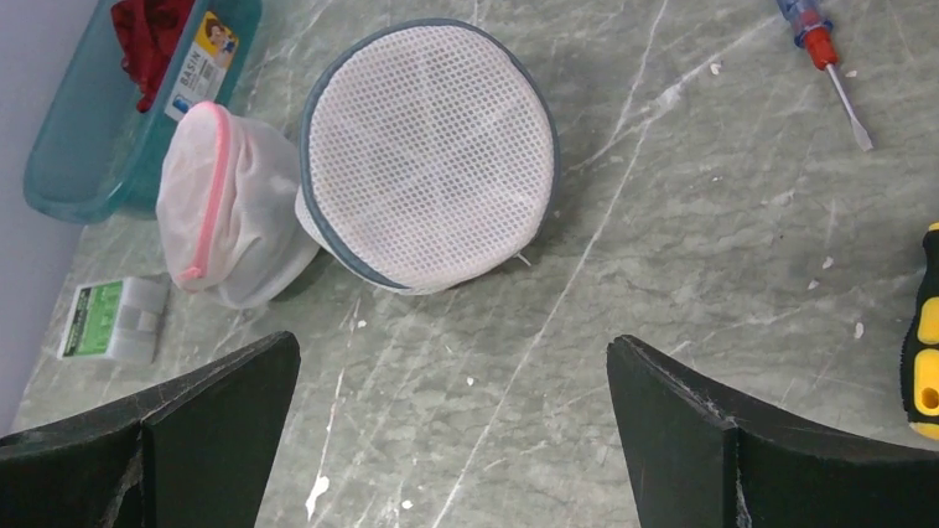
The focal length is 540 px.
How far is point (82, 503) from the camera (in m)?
0.068
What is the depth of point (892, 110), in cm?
29.6
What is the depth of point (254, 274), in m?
0.429
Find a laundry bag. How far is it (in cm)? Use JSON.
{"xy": [234, 242], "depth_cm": 40.7}
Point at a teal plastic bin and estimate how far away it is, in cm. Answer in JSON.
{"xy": [97, 156], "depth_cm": 68.7}
